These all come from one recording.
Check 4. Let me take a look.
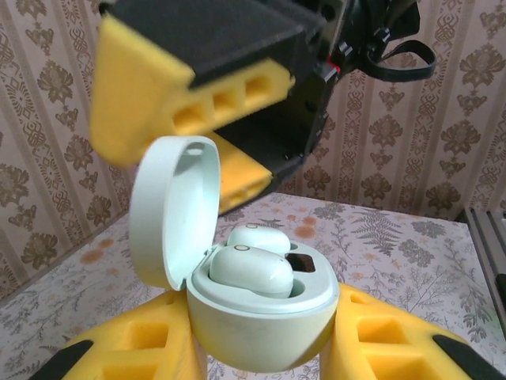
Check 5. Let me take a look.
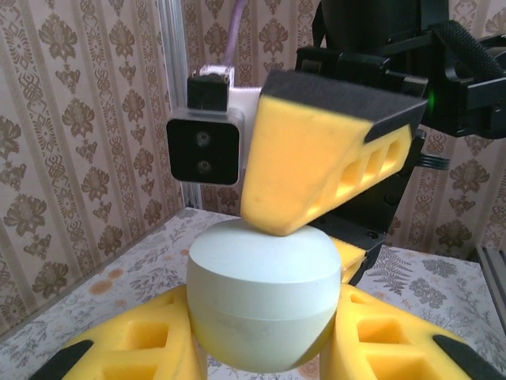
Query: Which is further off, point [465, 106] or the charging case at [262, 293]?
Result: Point [465, 106] is more distant.
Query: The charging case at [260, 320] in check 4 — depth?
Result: Roughly 6.2 cm from the viewpoint.
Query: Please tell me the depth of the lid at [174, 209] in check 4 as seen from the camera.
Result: 8.5 cm from the camera.
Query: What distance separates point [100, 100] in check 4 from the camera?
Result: It's about 8.9 cm away.
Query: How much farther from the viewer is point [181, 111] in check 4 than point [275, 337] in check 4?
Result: Approximately 2.8 cm.
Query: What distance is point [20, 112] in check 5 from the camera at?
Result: 48.7 cm, roughly.
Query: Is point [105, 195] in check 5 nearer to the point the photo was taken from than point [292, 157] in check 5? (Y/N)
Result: N
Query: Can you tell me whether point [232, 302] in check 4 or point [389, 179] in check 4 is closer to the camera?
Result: Should be point [232, 302] in check 4.
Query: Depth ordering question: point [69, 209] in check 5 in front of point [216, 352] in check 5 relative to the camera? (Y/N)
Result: N
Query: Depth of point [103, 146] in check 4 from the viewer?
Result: It's about 9.2 cm away.
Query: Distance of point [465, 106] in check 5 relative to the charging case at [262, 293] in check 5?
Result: Estimated: 17.8 cm.
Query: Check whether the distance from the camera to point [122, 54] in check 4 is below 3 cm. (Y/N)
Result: N
